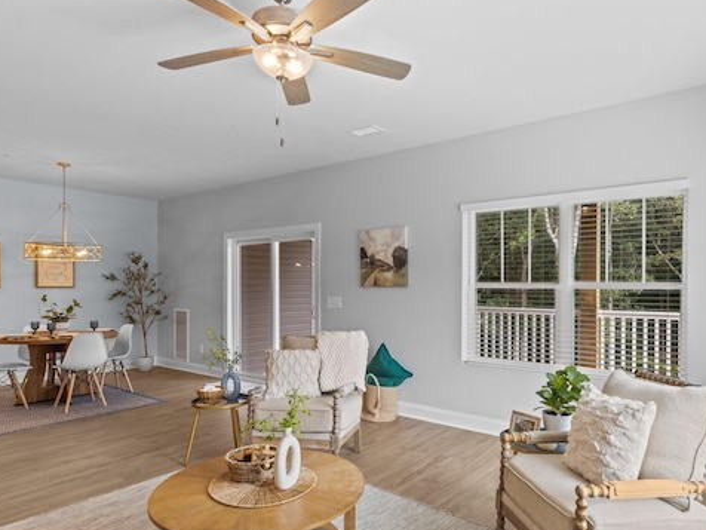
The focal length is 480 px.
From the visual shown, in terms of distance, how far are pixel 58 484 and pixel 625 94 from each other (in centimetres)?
473

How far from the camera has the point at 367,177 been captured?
17.1ft

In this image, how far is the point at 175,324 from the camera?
7654 millimetres

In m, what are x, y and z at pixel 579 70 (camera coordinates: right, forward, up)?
(1.46, 3.01, 1.25)

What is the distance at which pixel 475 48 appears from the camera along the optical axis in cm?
279

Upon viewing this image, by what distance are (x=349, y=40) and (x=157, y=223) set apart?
616 centimetres

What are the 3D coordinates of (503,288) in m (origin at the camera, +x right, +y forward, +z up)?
(1.35, 4.21, -0.21)

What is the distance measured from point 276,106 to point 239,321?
375 centimetres

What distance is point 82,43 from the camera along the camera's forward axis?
292 cm

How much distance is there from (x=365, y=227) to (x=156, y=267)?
4328 mm

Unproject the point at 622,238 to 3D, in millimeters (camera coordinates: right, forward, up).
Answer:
(2067, 3543, 205)

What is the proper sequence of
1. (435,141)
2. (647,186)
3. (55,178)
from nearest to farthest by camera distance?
(647,186)
(435,141)
(55,178)

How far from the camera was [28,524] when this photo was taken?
2781 mm

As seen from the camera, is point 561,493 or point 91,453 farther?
point 91,453

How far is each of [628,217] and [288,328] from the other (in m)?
4.16

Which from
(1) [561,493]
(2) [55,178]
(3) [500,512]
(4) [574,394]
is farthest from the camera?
(2) [55,178]

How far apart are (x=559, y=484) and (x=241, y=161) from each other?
15.2 ft

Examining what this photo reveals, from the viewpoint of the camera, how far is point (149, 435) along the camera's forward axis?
14.3 feet

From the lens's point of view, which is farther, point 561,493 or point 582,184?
point 582,184

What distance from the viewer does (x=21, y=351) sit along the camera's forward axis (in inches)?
255

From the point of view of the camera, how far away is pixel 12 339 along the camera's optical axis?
5349 millimetres

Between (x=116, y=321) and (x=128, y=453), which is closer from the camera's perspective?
(x=128, y=453)

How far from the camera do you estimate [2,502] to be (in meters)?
3.10
